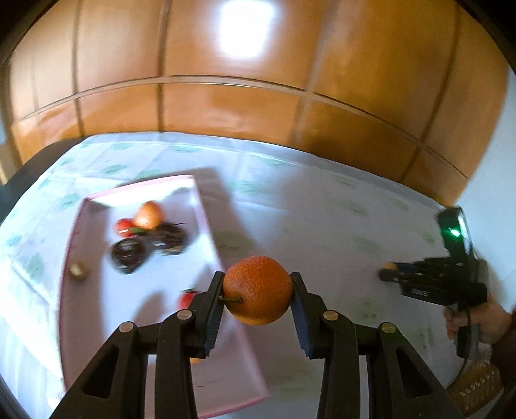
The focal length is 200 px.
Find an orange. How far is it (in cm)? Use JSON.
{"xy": [257, 281], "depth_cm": 9.7}
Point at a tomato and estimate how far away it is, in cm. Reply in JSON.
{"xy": [124, 224], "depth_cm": 20.7}
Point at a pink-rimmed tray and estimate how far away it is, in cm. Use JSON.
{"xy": [228, 380], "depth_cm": 13.5}
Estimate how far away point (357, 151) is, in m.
0.479
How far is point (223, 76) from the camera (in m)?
0.374
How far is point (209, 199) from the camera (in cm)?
29.7
